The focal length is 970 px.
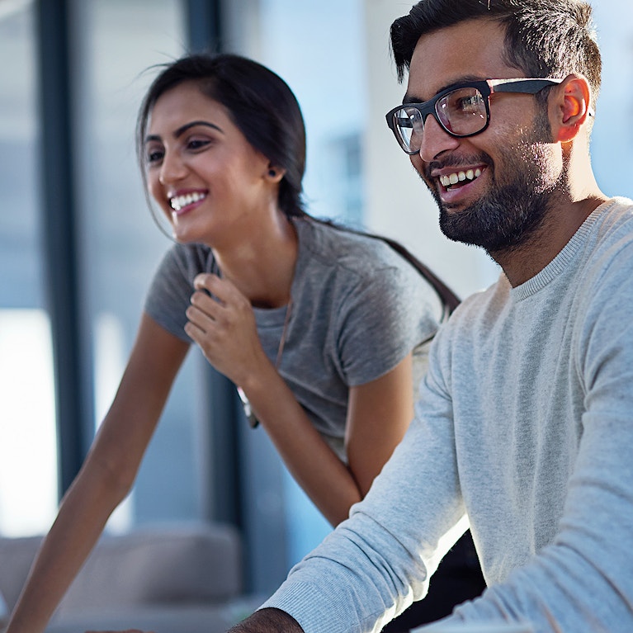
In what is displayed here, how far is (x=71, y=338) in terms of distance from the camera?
4.77 m

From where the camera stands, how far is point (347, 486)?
162cm

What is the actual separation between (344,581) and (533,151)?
574mm

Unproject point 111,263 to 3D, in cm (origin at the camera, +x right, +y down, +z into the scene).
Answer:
(-97, -25, 460)

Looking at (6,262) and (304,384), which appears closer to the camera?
(304,384)

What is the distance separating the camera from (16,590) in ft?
11.4

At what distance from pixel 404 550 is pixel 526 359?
0.96 feet

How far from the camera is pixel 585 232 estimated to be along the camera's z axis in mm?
1154

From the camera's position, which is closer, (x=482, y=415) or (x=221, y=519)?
(x=482, y=415)

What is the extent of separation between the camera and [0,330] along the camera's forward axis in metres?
4.57

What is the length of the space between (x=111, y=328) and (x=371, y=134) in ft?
6.15

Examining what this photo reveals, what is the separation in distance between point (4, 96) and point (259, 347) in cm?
355

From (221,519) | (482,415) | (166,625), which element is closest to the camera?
(482,415)

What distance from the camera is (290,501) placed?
3.87m

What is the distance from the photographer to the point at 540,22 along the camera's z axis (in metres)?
1.21

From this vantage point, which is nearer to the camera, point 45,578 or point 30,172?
point 45,578

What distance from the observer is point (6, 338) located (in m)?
4.59

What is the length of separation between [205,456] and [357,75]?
5.85 feet

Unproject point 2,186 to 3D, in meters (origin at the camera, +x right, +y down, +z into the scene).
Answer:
(-1.51, -0.63, 4.66)

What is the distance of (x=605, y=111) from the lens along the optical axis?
96.3 inches

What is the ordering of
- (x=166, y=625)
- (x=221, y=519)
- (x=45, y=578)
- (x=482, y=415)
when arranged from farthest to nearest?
(x=221, y=519) → (x=166, y=625) → (x=45, y=578) → (x=482, y=415)

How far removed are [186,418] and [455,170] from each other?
329cm

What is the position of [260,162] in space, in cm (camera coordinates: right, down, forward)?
(-11, -29, 183)
